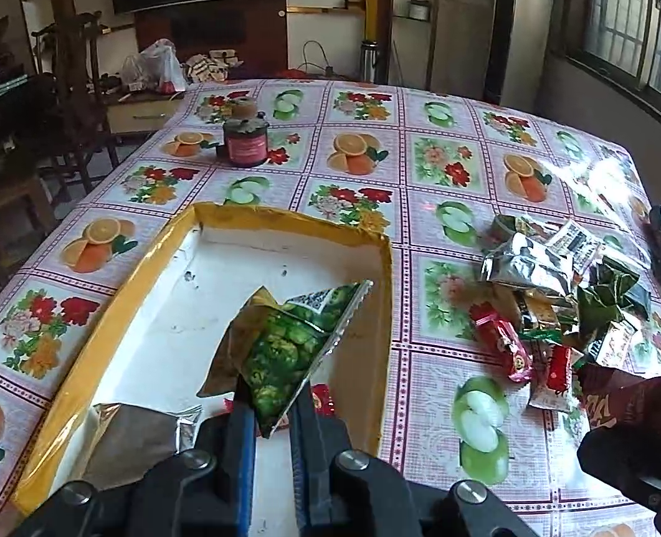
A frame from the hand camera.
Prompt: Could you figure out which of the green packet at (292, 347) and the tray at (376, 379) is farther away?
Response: The tray.

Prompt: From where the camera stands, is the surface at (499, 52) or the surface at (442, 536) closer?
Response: The surface at (442, 536).

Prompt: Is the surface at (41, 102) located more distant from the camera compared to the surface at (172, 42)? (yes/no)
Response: No.

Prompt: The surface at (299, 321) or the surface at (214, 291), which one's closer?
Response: The surface at (299, 321).

